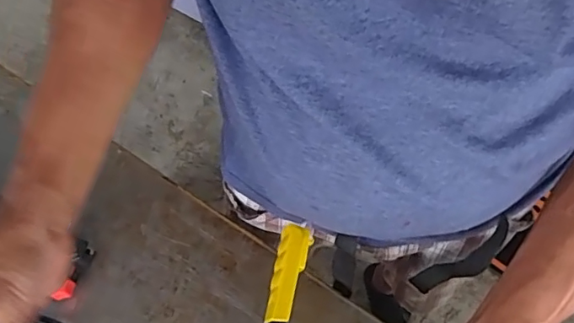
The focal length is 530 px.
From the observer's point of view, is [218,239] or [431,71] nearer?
[431,71]

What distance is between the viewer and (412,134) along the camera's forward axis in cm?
33.1

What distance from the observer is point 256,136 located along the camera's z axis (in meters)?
0.373

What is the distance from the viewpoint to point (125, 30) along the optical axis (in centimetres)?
39.5

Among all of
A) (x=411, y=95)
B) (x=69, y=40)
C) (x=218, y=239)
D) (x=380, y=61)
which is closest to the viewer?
(x=380, y=61)

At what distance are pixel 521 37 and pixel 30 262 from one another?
11.95 inches

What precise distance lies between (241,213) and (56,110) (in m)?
0.254

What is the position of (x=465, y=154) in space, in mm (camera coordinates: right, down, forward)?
(109, -3, 333)

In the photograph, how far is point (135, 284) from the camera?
1.790ft

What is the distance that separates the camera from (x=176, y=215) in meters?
0.584

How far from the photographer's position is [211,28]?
356mm

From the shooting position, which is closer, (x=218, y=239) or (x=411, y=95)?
(x=411, y=95)

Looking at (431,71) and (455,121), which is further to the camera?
(455,121)

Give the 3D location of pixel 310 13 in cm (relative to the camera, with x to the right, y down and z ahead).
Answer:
(1.0, -6.8, 25.9)

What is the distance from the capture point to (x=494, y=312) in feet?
1.309

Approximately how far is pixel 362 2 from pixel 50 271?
0.834ft

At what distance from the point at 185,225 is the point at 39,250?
25.3 cm

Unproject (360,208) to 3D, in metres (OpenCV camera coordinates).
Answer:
(0.051, 0.035, 0.375)

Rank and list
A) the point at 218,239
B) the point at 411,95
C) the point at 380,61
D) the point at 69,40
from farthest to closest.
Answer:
the point at 218,239 → the point at 69,40 → the point at 411,95 → the point at 380,61

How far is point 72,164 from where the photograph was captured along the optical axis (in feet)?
1.198

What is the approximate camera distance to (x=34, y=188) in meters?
0.341

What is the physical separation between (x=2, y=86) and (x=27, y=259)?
388mm

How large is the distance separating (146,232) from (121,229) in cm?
2.7
